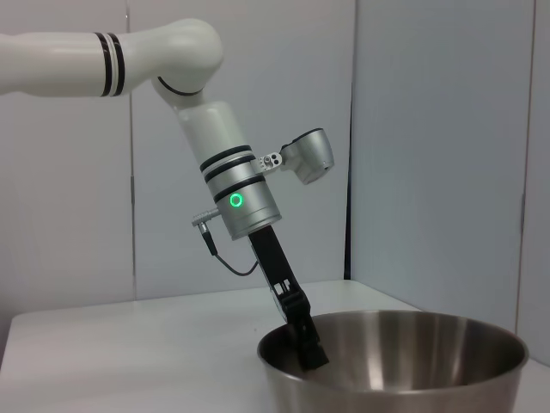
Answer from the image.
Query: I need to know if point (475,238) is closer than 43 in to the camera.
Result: Yes
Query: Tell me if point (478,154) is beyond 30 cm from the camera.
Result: Yes
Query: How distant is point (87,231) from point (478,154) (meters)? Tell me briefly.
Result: Going straight from point (478,154) to point (87,231) covers 0.608 m.
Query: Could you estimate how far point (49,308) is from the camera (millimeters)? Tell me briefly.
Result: Seen from the camera, point (49,308) lies at a depth of 838 mm.
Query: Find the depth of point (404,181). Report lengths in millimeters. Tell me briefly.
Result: The range from the camera to point (404,181) is 875 mm.
